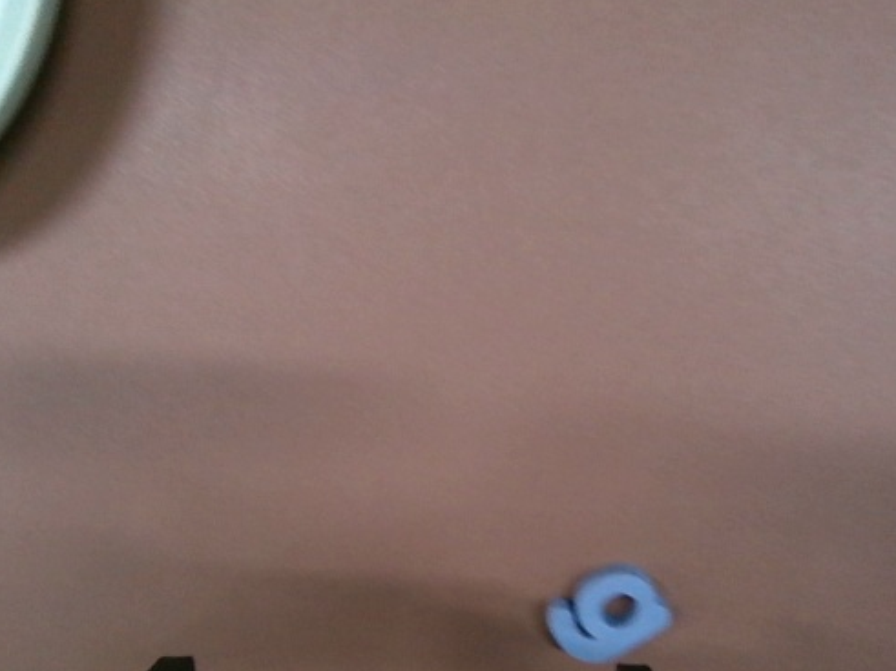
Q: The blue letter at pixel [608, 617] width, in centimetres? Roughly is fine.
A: About 3 cm.
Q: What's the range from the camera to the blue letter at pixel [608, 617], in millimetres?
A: About 215 mm.
